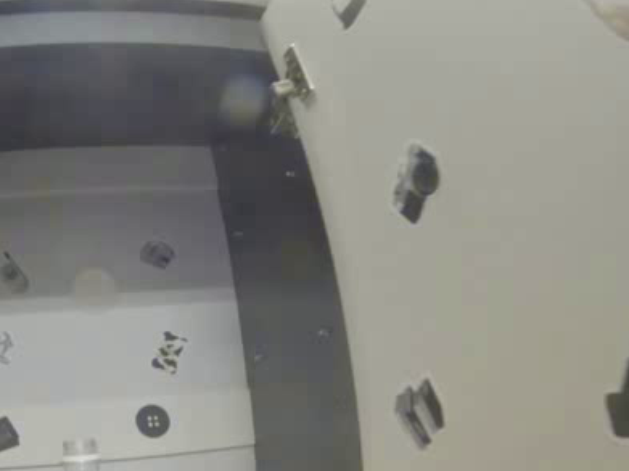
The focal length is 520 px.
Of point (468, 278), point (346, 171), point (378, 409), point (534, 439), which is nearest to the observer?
point (534, 439)

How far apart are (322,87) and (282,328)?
0.28 metres

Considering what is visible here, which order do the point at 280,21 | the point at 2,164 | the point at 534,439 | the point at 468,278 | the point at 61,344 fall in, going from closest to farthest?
1. the point at 534,439
2. the point at 468,278
3. the point at 280,21
4. the point at 61,344
5. the point at 2,164

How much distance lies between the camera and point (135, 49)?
463 millimetres

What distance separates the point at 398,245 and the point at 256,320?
12.19 inches

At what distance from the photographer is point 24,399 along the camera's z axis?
1.613 feet

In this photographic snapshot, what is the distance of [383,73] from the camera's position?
343 millimetres

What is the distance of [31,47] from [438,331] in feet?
1.43

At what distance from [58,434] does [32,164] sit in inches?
17.03

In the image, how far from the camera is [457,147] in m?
0.29

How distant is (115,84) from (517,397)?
1.663 feet

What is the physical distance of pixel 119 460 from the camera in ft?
1.66

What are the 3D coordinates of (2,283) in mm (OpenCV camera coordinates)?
(-383, 57, 550)

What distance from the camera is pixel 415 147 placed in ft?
1.05

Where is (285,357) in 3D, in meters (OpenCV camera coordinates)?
(-0.028, 0.144, 0.528)

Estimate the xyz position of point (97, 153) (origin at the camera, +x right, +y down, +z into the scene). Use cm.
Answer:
(-30.4, -14.7, 70.1)

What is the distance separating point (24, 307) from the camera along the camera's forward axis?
54.8 cm

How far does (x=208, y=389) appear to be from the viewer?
23.44 inches

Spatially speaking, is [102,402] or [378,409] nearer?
[378,409]

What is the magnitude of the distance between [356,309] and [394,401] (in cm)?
8.4

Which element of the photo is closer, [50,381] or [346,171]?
[346,171]

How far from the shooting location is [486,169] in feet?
0.89
